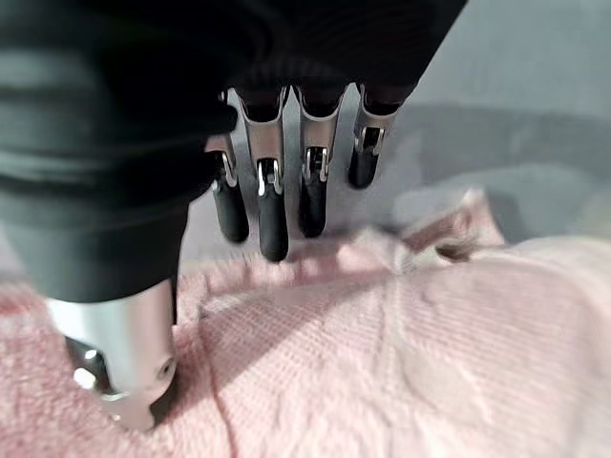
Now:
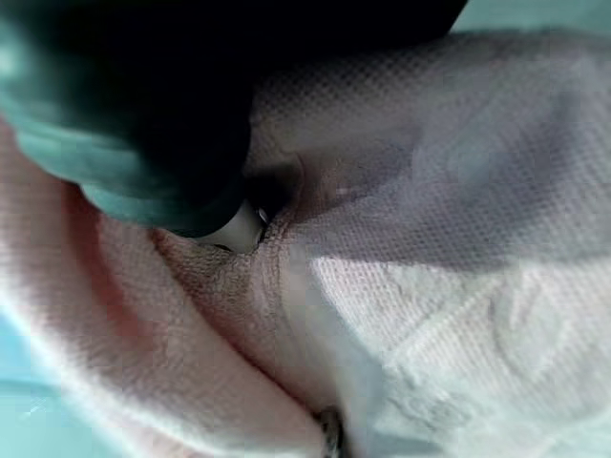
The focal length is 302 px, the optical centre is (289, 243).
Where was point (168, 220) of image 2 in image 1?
moved
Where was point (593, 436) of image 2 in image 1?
out of view
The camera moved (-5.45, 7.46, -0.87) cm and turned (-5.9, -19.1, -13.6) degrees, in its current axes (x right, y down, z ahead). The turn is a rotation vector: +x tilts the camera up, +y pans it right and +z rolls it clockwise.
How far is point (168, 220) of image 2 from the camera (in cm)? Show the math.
Match in image 1: it moved, so can't triangulate
Depth ≈ 8.1 cm
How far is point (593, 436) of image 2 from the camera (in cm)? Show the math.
Match in image 1: out of view, so can't triangulate
Depth ≈ 12.2 cm
